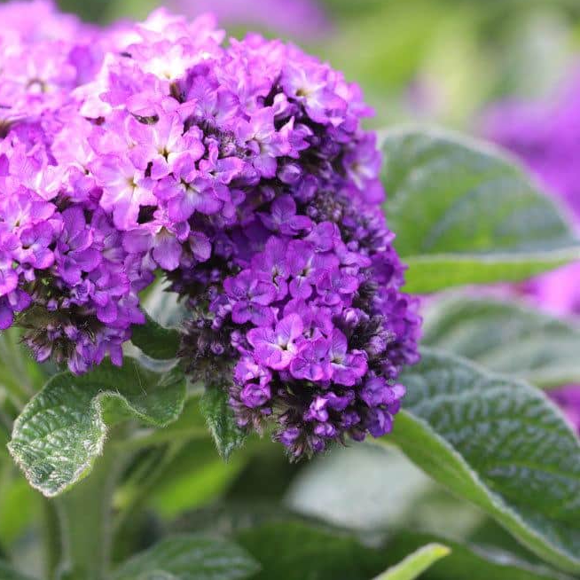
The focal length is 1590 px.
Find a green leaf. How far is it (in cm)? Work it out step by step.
Position in the image: (82, 419)
Endpoints: (14, 459), (177, 369)
Span in pixels = sqrt((177 - 14)**2 + (459 - 369)**2) = 186 px
Real span ~ 2.5 cm
Distance = focal length * real span / span in pixels = 1590 * 2.5 / 186 = 21.4 cm
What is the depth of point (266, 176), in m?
0.214
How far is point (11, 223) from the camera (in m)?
0.205
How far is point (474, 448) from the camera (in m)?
0.248
